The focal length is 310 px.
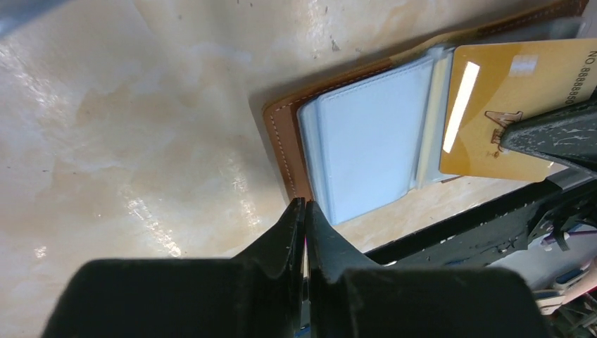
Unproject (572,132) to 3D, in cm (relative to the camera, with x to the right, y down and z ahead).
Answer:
(11.8, -1.6, 13.2)

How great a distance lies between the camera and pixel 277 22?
10.6 cm

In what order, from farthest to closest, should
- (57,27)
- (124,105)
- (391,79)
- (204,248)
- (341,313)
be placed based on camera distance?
1. (204,248)
2. (391,79)
3. (124,105)
4. (57,27)
5. (341,313)

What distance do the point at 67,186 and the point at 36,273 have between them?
0.186 feet

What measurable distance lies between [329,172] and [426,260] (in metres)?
0.212

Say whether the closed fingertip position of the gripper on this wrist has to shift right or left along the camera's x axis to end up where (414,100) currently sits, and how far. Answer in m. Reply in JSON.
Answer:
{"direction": "right", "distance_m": 0.052}

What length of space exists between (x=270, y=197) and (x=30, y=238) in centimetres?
10.5

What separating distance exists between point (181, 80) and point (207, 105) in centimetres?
1.3

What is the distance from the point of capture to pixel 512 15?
14.1cm

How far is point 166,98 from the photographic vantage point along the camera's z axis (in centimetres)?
10.9

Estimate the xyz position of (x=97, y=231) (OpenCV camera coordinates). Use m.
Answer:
(-0.093, 0.028, 0.136)

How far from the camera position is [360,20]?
0.381 ft

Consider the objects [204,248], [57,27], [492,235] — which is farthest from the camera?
[492,235]

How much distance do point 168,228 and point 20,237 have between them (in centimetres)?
5.6

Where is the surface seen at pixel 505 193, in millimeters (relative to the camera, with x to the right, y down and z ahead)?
(199, 25, 296)

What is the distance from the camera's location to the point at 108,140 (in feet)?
0.364

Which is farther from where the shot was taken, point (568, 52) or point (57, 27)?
point (568, 52)

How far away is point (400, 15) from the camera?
12.1cm

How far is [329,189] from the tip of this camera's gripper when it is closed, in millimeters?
20

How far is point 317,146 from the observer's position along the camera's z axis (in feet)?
0.460

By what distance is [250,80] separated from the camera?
11.6 cm

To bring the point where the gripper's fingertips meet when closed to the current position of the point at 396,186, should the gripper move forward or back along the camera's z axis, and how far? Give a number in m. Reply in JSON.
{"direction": "forward", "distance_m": 0.034}

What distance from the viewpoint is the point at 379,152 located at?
0.157m

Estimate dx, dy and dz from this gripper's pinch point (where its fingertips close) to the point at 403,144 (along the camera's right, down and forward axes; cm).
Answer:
(5.2, -3.2, 1.1)

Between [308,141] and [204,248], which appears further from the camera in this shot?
[204,248]

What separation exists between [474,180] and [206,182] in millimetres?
202

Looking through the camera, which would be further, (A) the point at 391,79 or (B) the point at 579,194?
(B) the point at 579,194
